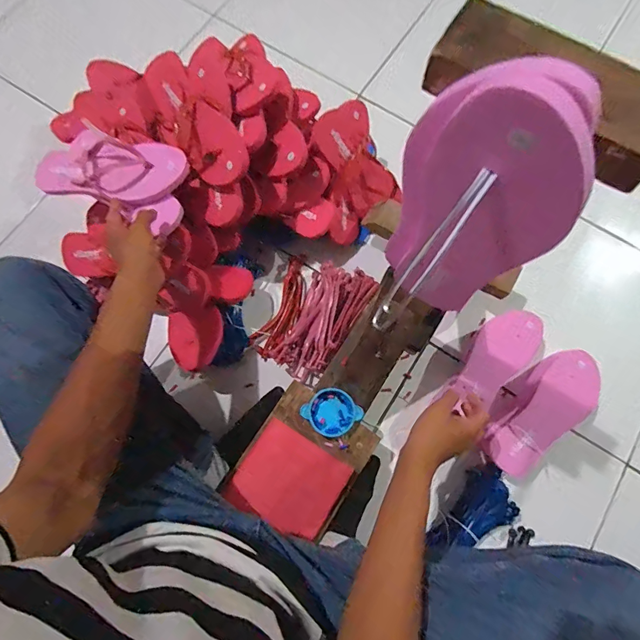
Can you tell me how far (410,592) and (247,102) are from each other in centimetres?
65.6

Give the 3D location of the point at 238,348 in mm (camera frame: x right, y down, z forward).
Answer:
(-149, 52, 730)

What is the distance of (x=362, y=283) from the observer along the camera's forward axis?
738mm

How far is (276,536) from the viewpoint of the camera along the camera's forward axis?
45.0 centimetres

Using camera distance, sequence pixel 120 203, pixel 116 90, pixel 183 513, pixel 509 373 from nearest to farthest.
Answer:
pixel 183 513 < pixel 120 203 < pixel 509 373 < pixel 116 90

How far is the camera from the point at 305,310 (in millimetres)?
705

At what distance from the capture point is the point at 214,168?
1.963 feet

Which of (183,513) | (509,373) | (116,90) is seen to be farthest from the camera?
(116,90)

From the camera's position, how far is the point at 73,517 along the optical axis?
1.113ft

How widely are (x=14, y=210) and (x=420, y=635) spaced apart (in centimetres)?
102.2

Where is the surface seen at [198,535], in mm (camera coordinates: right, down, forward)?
(-123, 218, 406)

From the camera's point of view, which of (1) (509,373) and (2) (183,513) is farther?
(1) (509,373)

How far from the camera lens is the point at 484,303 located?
76.7 centimetres

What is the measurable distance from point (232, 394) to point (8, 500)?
0.428 metres

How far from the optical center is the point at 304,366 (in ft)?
2.281

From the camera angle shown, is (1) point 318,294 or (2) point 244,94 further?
(1) point 318,294

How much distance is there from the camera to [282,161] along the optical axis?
2.111 ft

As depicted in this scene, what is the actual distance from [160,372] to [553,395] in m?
0.665

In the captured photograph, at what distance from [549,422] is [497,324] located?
17.6 cm

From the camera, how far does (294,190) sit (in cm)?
67.5

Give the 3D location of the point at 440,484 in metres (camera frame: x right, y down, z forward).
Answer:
(0.206, 0.281, 0.683)

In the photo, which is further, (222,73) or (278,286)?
(278,286)

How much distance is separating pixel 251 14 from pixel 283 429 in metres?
1.060
